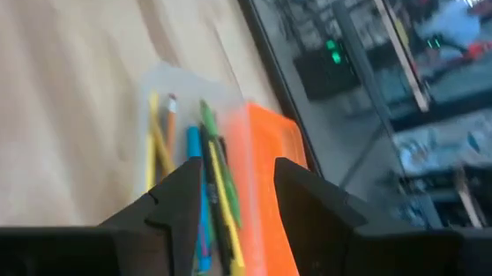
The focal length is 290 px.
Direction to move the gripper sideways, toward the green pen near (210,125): left.
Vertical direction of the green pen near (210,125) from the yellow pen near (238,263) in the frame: up
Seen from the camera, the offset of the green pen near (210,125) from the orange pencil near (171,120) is 0.038 meters right, 0.006 meters down and 0.027 meters forward.
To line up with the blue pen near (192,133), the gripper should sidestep left.
